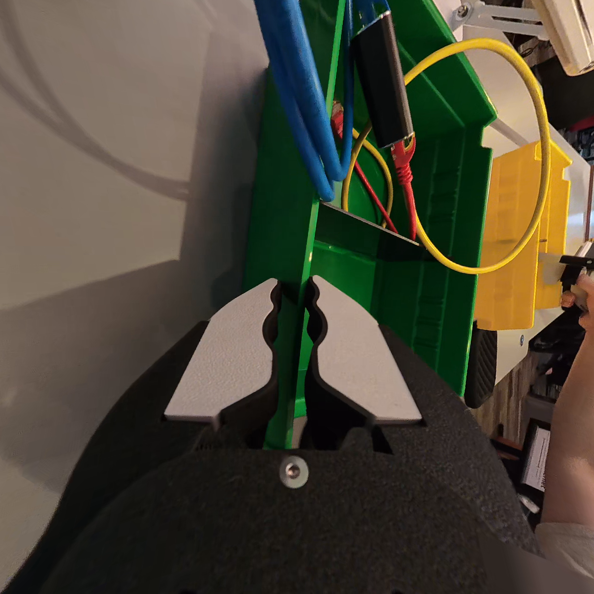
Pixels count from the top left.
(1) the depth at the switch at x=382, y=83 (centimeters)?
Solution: approx. 12.6 centimeters
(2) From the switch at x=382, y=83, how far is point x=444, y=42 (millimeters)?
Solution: approx. 111 millimeters
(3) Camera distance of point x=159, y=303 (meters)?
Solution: approx. 0.173 meters
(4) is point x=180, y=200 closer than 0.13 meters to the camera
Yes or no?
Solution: no
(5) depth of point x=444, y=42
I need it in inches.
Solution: approx. 7.0 inches
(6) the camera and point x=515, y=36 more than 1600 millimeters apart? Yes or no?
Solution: yes
